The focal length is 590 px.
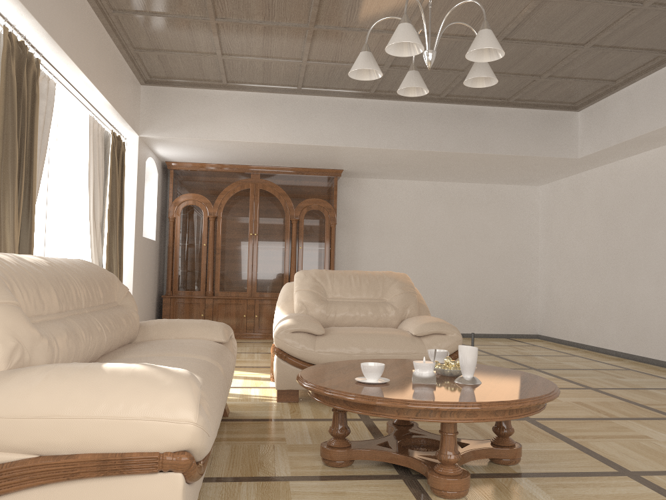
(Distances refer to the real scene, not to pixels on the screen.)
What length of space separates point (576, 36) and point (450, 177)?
140 inches

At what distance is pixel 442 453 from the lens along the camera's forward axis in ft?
7.52

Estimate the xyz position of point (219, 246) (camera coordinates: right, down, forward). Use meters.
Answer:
(-1.50, -0.05, 7.80)

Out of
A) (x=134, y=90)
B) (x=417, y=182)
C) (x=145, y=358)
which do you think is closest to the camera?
(x=145, y=358)

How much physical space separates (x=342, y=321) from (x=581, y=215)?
4679mm

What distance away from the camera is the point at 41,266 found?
2.33m

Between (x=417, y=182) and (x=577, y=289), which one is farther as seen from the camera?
(x=417, y=182)

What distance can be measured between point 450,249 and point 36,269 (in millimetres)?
7118

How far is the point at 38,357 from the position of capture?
1834mm

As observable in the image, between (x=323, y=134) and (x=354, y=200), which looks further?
(x=354, y=200)

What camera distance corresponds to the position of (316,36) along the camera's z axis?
508 cm

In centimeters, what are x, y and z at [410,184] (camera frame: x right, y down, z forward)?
(114, -96, 872)

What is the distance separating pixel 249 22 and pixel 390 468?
3.68 meters

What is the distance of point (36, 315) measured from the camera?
2.06m

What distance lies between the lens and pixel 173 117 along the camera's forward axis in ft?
21.0

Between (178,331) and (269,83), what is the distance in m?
3.78

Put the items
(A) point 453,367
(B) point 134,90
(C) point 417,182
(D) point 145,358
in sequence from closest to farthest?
(D) point 145,358, (A) point 453,367, (B) point 134,90, (C) point 417,182

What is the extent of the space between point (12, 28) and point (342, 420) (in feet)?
9.44

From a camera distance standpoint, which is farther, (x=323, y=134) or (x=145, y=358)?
(x=323, y=134)

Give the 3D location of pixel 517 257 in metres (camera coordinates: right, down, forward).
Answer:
(2.78, 0.12, 8.87)

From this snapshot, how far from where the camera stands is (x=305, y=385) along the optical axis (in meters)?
2.48

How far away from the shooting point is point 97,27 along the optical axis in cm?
469

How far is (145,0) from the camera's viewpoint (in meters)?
4.49
